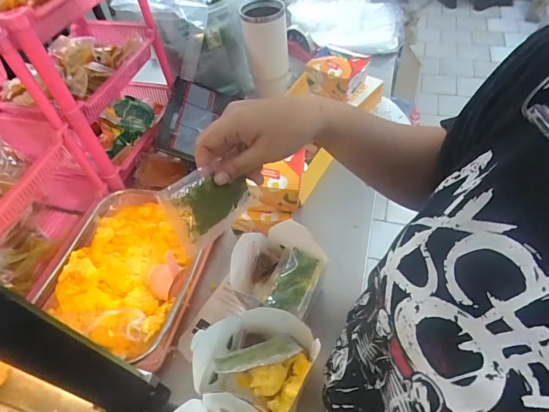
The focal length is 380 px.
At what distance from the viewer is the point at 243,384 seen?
45.2 cm

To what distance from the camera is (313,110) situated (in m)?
0.347

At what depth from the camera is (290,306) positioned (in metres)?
0.507

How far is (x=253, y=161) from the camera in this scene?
13.74 inches

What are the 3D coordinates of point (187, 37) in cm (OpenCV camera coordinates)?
(-19.5, -37.6, 84.1)

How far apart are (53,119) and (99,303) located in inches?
11.47

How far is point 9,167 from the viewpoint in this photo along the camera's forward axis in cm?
58.1

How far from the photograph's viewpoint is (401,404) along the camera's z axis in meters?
0.268

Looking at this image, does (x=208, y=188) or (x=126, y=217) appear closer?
(x=208, y=188)

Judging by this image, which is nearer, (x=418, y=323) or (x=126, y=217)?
(x=418, y=323)

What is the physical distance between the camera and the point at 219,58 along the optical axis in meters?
0.880

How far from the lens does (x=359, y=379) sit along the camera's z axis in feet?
1.179

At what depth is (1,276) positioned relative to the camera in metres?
0.619

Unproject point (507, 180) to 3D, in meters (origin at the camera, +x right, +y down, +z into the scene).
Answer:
(0.136, -0.015, 0.220)

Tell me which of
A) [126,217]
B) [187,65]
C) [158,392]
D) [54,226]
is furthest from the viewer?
[187,65]

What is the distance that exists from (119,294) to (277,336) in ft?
0.808

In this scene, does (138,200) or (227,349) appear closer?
(227,349)

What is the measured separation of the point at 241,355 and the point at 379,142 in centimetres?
29.2

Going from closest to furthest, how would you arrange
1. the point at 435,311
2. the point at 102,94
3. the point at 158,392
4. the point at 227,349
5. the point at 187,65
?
the point at 435,311 < the point at 158,392 < the point at 227,349 < the point at 102,94 < the point at 187,65

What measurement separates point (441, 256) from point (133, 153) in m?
0.687

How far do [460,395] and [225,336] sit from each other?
1.047ft

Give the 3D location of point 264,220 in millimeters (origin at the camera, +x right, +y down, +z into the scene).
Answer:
(-16, 23, 602)

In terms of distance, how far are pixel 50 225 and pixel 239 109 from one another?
1.818 ft
